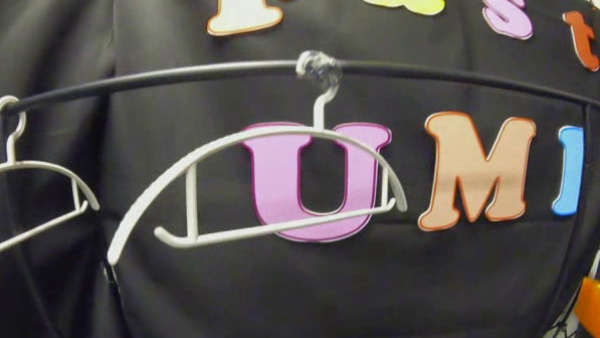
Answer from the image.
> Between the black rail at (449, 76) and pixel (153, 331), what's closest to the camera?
black rail at (449, 76)
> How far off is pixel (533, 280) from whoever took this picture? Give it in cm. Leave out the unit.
64.4
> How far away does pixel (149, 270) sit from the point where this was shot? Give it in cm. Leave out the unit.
64.1
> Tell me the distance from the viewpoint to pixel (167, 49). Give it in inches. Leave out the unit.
25.1
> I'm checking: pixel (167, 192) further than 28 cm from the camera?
yes
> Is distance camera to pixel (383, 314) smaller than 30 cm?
no
